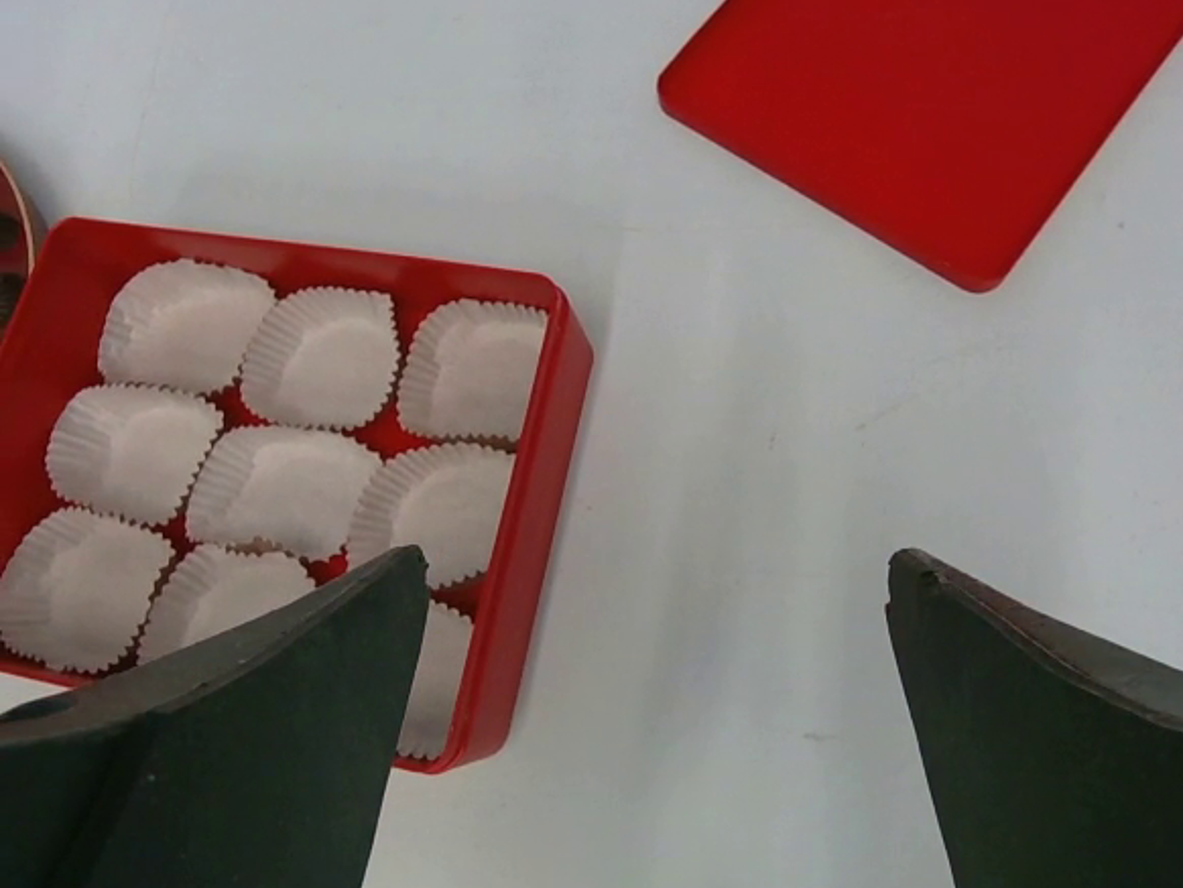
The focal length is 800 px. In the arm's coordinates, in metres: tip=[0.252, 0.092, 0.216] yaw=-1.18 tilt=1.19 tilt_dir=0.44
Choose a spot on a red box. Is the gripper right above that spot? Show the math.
Red box: pixel (88, 259)
Spot straight below the gripper: (722, 647)
Error right in the picture ≈ -0.292 m
Error up in the picture ≈ 0.180 m
Picture right, in the arm's axes = (cos(yaw), sin(yaw)) = (cos(-1.18), sin(-1.18)) = (0.381, -0.925)
Picture up, in the arm's axes = (-sin(yaw), cos(yaw)) = (0.925, 0.381)
Move = error right * picture right + error up * picture up = -0.292 * (0.381, -0.925) + 0.180 * (0.925, 0.381) = (0.055, 0.339) m
Target = tip + move = (0.252, 0.092) + (0.055, 0.339) = (0.307, 0.431) m
Distance to move = sqrt(0.055^2 + 0.339^2) = 0.343 m
Lined up (within 0.02 m)? 0.343 >= 0.02, so no
